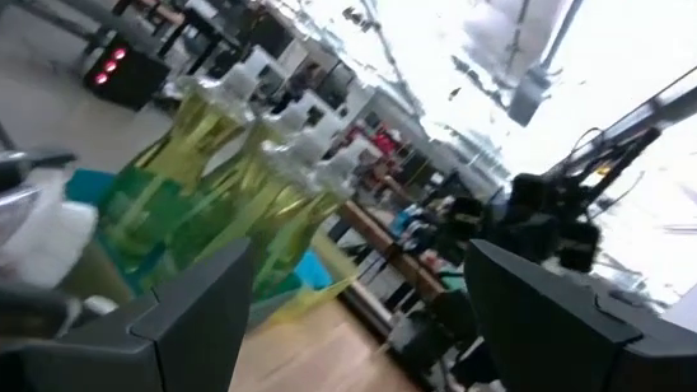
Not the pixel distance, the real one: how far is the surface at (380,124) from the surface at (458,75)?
1.11 m

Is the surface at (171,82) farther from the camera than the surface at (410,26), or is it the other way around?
The surface at (410,26)

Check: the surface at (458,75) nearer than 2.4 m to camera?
No

